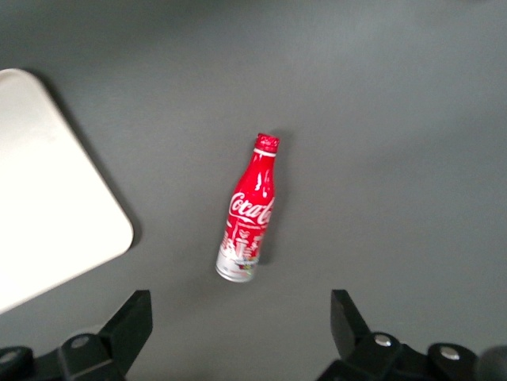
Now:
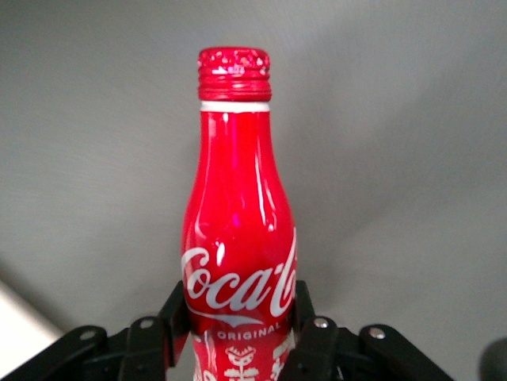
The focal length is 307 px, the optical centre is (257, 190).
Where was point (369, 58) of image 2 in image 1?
[319, 96]
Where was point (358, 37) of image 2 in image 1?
[315, 84]
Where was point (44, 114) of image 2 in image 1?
[137, 90]
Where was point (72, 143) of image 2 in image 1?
[148, 108]
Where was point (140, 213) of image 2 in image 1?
[176, 155]
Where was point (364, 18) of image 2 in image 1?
[320, 74]
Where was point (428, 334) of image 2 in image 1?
[327, 264]
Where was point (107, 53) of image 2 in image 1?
[178, 64]
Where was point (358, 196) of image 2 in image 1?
[299, 172]
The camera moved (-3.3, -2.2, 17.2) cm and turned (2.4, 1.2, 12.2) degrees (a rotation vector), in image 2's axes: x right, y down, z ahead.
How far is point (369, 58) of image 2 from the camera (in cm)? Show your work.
Match in image 1: (319, 96)
Lens distortion: small
Without the rotation = (319, 96) rotated by (-2.4, -1.2, -12.2) degrees = (292, 100)
Parallax in x = 292 − 369 = -77 px
Pixels from centre = 292 − 257 = 35 px
Depth = (focal length × move right − pixels from centre × move ahead) / parallax = (307 × (-3.3) − 35 × 17.2) / (-77) = (-1013.1 − 602) / (-77) = -1615.1 / (-77) = 21.0 cm
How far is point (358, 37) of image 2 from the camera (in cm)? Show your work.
Match in image 1: (315, 84)
Lens distortion: small
Without the rotation = (315, 84) rotated by (-2.4, -1.2, -12.2) degrees = (286, 89)
Parallax in x = 286 − 358 = -72 px
Pixels from centre = 286 − 257 = 29 px
Depth = (focal length × move right − pixels from centre × move ahead) / parallax = (307 × (-3.3) − 29 × 17.2) / (-72) = (-1013.1 − 498.8) / (-72) = -1511.9 / (-72) = 21.0 cm
